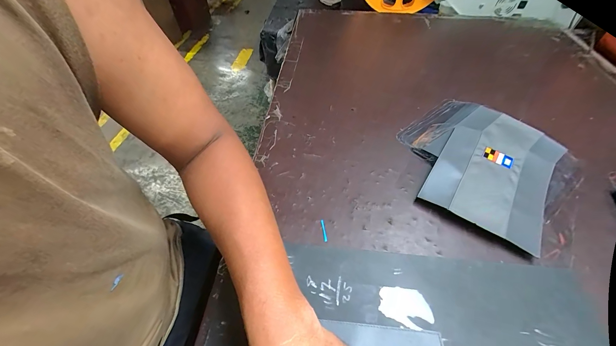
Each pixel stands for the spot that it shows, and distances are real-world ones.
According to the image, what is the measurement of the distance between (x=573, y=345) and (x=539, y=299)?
5.1 centimetres

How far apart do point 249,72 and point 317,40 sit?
137.7cm

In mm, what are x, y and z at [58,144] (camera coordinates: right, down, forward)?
(-167, -19, 173)

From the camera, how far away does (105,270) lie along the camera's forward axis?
23.9cm

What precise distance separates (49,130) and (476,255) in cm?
47.8

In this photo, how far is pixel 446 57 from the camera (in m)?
0.994

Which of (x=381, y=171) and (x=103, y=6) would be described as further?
(x=381, y=171)

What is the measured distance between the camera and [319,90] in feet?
4.179

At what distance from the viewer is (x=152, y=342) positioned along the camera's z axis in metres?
0.320

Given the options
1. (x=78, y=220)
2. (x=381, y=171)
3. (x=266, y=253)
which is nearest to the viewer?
(x=78, y=220)

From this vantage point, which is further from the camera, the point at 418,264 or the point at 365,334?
the point at 418,264

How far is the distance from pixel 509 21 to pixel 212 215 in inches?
48.53

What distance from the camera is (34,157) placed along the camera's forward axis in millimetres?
158

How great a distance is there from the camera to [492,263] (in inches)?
14.36

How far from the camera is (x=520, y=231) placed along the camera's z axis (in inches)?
14.84

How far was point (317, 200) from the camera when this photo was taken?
43.2 centimetres

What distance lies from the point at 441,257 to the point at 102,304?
15.91 inches

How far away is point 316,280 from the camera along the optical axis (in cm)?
34.6

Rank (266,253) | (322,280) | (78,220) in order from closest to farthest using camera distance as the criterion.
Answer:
(78,220) < (266,253) < (322,280)

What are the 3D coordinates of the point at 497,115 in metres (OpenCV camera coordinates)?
(0.408, -0.125, 0.558)

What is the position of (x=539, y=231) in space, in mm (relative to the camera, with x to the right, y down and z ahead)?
(345, 87, 386)

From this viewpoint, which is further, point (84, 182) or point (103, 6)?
point (84, 182)

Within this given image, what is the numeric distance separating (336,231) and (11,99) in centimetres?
35.2
